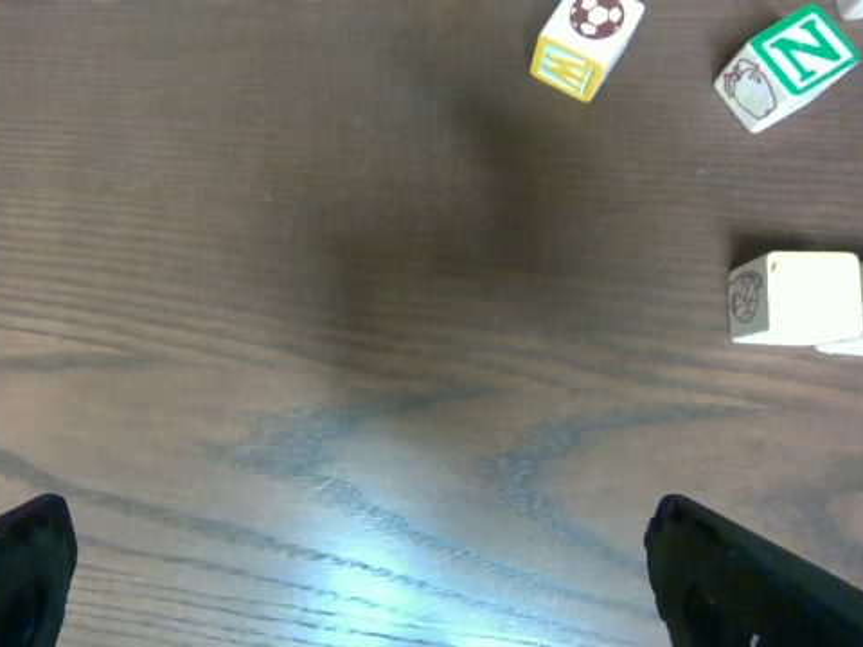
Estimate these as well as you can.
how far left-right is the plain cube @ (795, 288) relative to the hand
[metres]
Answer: Close to 0.156 m to the right.
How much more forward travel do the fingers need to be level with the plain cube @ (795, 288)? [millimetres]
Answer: 119 mm in the pointing direction.
